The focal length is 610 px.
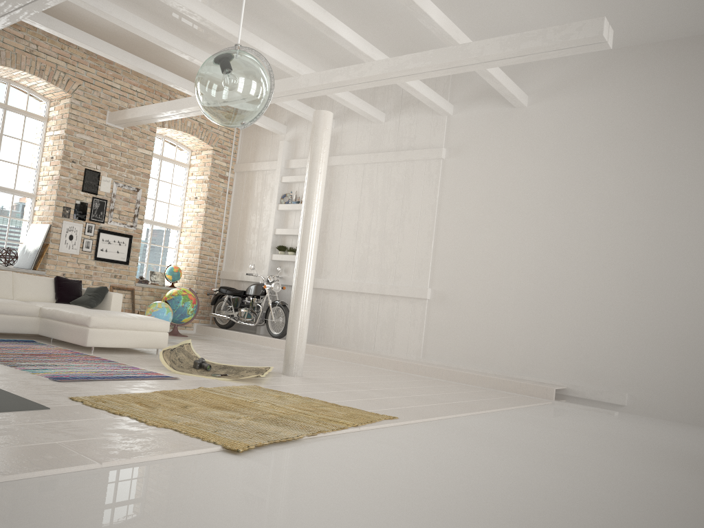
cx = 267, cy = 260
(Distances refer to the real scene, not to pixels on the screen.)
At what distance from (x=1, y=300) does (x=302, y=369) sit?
3596 millimetres

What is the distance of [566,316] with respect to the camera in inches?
325

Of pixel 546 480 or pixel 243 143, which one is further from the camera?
pixel 243 143

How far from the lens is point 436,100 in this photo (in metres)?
9.32

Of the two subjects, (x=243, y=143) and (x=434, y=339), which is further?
(x=243, y=143)

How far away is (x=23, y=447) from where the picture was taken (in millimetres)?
2859

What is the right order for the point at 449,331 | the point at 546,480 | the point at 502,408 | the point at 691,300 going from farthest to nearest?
the point at 449,331, the point at 691,300, the point at 502,408, the point at 546,480

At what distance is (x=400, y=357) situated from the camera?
9.73 metres

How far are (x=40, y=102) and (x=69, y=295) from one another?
3.82m

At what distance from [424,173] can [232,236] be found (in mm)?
4321

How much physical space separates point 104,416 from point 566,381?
6.70 m

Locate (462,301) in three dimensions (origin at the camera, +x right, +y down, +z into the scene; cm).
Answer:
(294, 61, 924)

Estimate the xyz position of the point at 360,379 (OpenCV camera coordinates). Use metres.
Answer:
(1.15, 1.46, 7.58)

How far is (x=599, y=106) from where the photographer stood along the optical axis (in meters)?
8.33

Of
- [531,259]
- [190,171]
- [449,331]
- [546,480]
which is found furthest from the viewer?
[190,171]

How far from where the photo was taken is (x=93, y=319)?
22.2 feet

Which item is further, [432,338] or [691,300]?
[432,338]

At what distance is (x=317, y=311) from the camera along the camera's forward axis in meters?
10.9

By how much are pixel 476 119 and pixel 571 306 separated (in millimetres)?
3163

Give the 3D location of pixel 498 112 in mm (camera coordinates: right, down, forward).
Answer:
(3491, -2241, 9253)

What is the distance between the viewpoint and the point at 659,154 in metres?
7.79

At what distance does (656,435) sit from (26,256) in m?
8.72

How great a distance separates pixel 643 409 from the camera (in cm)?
755
